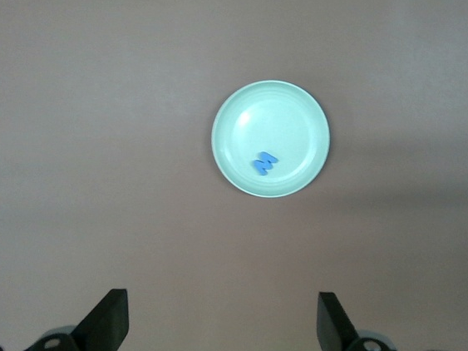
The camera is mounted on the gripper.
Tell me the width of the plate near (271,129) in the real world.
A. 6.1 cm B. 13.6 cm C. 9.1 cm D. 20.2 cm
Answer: D
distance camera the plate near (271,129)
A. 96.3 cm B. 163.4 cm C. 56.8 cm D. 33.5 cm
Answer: C
